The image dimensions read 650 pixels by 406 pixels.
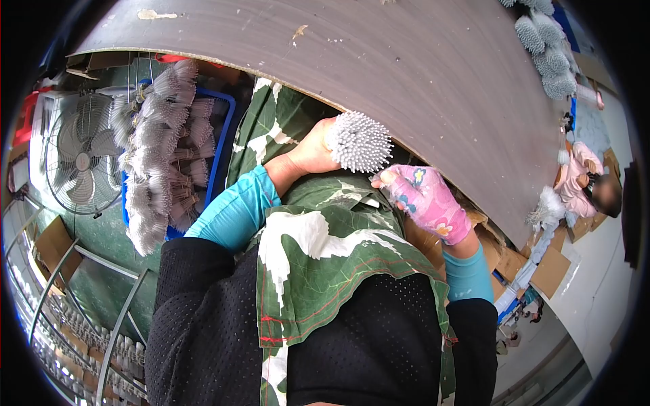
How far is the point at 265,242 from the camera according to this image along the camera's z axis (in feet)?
0.591

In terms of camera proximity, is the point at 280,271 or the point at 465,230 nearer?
the point at 280,271

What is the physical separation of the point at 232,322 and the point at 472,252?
0.286 metres

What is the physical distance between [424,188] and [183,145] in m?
0.719

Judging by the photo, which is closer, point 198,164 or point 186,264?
point 186,264

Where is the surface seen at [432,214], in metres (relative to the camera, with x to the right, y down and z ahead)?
(0.128, -0.001, 0.214)

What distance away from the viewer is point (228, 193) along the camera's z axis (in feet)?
0.909

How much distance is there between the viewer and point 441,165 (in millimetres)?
303

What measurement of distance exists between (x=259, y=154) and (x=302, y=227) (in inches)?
6.93

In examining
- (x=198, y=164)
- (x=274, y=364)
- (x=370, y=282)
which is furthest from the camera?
(x=198, y=164)

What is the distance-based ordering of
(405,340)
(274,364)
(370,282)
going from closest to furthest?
(274,364), (405,340), (370,282)

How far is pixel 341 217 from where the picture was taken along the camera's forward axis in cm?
25.0

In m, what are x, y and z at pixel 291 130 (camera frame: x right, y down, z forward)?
(-0.049, -0.136, 0.313)

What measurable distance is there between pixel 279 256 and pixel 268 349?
0.256 ft

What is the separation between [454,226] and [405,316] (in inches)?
4.73

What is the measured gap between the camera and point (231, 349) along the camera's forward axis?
12.3 centimetres

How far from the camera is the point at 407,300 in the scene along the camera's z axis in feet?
0.603

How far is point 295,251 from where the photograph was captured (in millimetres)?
178

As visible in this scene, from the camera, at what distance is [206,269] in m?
0.200

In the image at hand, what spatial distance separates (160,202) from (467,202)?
888 millimetres

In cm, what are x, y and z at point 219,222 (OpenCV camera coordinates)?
(-14.0, 1.0, 26.0)

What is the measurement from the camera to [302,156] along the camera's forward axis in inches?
11.37

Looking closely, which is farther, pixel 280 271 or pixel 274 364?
pixel 280 271
